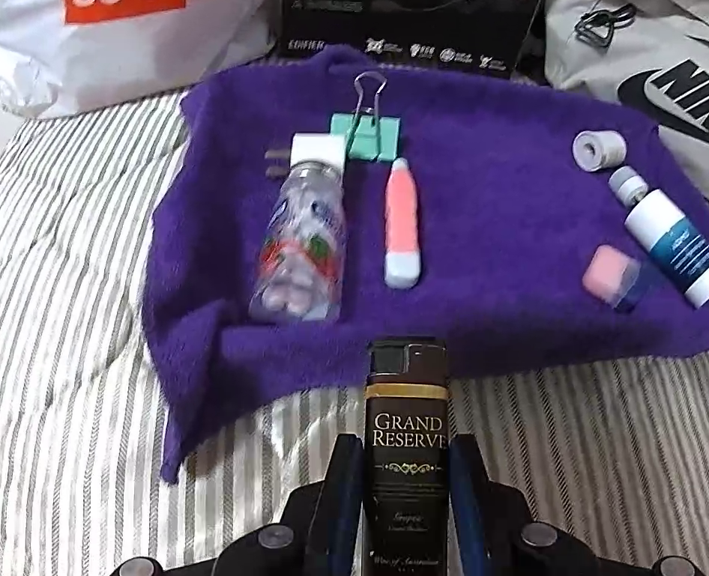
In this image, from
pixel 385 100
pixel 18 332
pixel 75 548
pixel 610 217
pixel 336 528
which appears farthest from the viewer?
pixel 385 100

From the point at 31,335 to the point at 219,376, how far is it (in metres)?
0.13

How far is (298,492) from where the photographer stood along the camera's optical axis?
94 mm

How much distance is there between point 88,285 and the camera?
0.716 feet

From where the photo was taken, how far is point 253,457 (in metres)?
0.17

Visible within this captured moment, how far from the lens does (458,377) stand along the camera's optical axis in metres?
0.20

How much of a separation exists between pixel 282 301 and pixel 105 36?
0.24 metres

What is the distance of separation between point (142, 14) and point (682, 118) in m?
0.41

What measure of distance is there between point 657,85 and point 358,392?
0.34 m

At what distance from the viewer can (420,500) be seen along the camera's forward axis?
0.11m

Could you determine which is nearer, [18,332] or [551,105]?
[18,332]

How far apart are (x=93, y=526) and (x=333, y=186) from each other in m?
0.19

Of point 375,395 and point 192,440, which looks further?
point 192,440

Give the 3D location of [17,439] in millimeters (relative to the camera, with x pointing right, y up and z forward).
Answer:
(-163, -65, 166)

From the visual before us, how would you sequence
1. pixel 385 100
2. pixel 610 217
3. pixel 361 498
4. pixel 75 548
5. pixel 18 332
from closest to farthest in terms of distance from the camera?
pixel 361 498
pixel 75 548
pixel 18 332
pixel 610 217
pixel 385 100

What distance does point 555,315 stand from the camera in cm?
18.1

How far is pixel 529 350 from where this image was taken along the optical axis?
0.612ft

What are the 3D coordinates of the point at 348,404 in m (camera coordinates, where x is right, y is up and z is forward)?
(-0.003, -0.049, 0.192)

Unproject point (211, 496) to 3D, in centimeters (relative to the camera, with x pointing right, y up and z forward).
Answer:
(-5.9, -8.1, 16.4)

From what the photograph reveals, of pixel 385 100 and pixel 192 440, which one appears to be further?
pixel 385 100

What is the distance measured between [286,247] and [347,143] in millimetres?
115

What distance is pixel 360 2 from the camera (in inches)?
12.63

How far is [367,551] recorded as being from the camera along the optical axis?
0.10m
